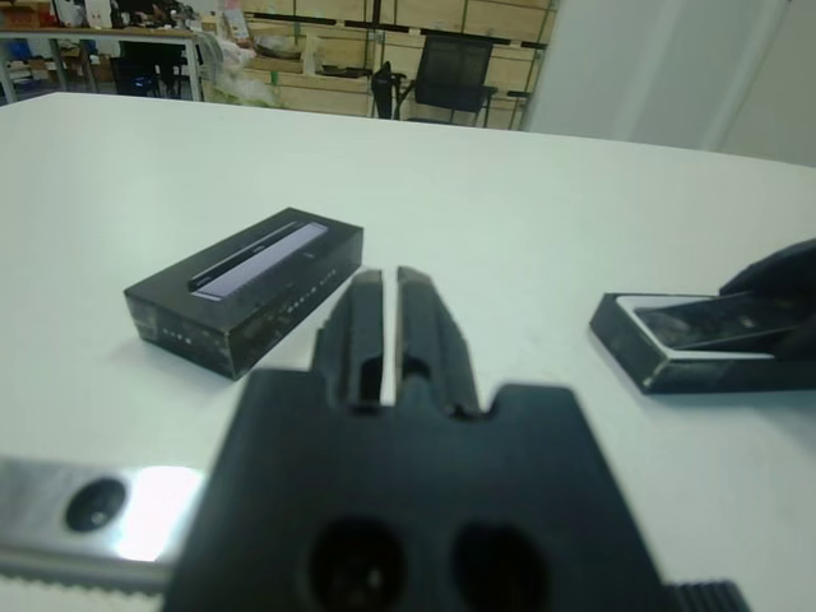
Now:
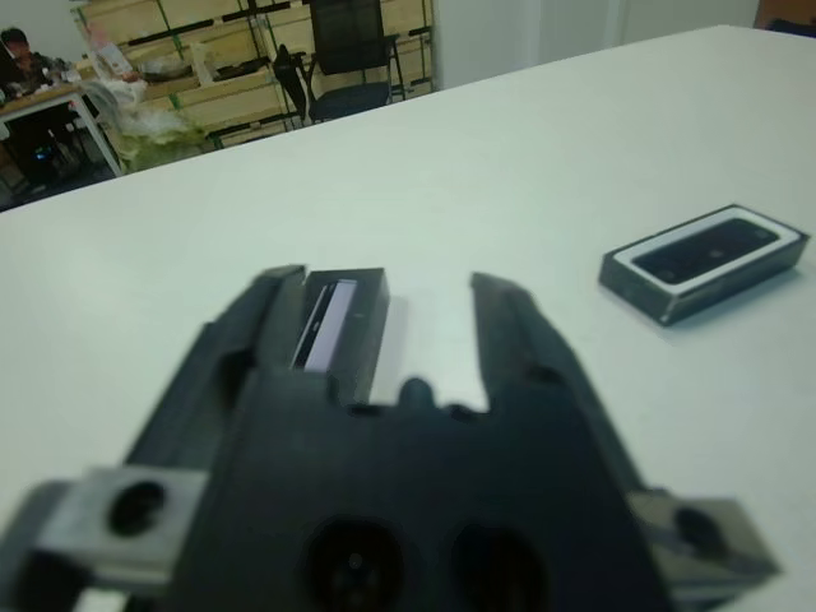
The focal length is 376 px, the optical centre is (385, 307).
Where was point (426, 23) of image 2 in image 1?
[527, 89]
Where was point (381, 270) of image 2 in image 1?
[360, 230]
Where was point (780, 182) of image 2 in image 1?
out of view
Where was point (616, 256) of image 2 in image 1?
[619, 300]
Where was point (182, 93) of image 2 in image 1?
[283, 74]
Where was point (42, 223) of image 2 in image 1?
[87, 109]
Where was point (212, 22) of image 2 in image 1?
[334, 22]
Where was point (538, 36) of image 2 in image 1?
[628, 137]
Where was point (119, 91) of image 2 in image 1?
[229, 51]
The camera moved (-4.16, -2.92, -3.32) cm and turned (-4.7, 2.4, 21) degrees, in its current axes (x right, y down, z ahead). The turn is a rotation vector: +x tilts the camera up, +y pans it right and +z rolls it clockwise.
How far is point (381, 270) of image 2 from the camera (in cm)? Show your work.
Match in image 1: (360, 230)
Lens distortion: small
Without the rotation = (360, 230) rotated by (4.7, -2.4, -21) degrees = (312, 215)
Parallax in x = 312 - 381 = -69 px
Pixels from centre = 312 - 385 = -73 px
Depth = (focal length × move right - pixels from centre × move ahead) / parallax = (376 × (-4.16) - (-73) × (-3.32)) / (-69) = (-1564.16 - 242.36) / (-69) = -1806.52 / (-69) = 26.2 cm
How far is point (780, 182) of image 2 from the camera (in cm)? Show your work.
Match in image 1: out of view, so can't triangulate
Depth ≈ 29.2 cm
